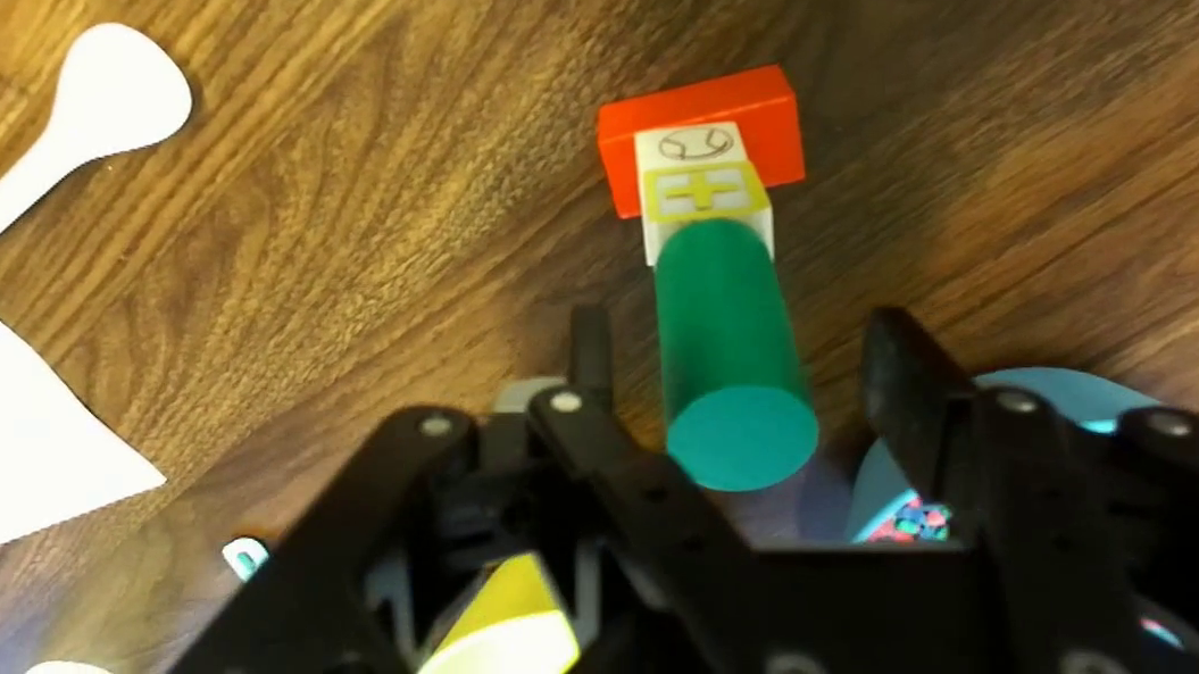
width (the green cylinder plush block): 1.1 inches
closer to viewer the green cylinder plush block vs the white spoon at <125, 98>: The green cylinder plush block
